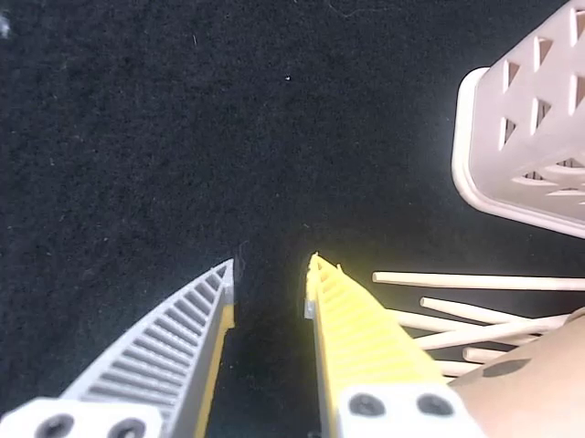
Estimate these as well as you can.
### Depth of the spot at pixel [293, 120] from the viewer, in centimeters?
Around 17.4 centimeters.

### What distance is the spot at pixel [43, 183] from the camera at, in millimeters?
I'd say 148 millimeters.

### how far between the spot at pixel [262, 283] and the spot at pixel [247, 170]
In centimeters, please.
Somewhere around 4.5 centimeters.

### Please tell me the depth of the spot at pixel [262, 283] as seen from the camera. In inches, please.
Around 6.2 inches.

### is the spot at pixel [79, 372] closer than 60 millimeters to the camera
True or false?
false

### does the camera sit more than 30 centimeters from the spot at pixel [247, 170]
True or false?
false

